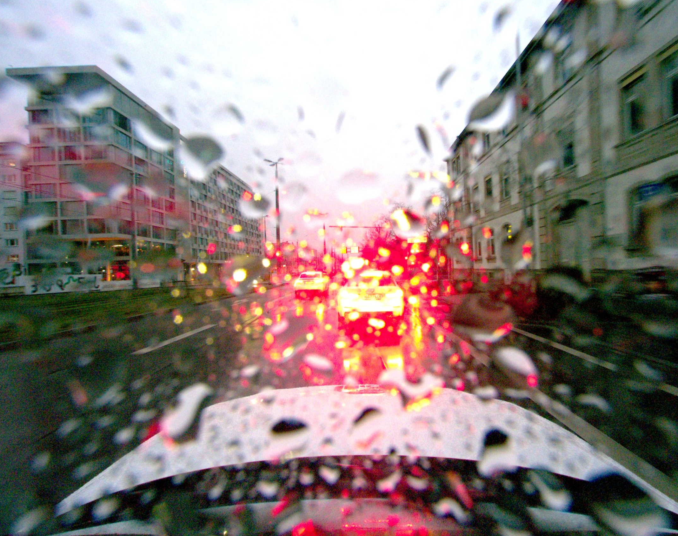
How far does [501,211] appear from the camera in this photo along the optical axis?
19651 millimetres

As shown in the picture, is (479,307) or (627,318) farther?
(479,307)

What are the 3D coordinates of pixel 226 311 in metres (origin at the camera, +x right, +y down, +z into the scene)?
(-4.28, 1.65, 12.15)

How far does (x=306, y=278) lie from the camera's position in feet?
58.3

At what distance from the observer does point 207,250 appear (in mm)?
81404

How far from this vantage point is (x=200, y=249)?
7856 cm

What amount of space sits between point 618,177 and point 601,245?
98.5 inches

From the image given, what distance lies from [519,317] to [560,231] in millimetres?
8934

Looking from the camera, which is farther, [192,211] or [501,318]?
[192,211]

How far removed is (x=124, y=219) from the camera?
5644 centimetres

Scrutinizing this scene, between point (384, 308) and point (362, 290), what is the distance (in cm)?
70

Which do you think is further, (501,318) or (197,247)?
(197,247)

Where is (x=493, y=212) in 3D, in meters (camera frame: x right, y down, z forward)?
(10.74, -3.75, 20.72)

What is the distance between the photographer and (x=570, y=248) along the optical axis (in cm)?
1391

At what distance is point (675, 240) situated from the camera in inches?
347

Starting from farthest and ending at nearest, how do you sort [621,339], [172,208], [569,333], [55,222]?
[172,208], [55,222], [569,333], [621,339]

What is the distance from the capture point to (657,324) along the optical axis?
21.2 ft

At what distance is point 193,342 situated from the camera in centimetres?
695

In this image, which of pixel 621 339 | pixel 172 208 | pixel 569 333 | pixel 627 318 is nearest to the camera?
pixel 621 339

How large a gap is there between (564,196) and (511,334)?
862 centimetres

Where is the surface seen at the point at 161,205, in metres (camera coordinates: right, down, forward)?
(-36.95, -12.85, 66.88)

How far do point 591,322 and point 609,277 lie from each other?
5.85 meters

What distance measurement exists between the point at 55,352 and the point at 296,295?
11.8 meters
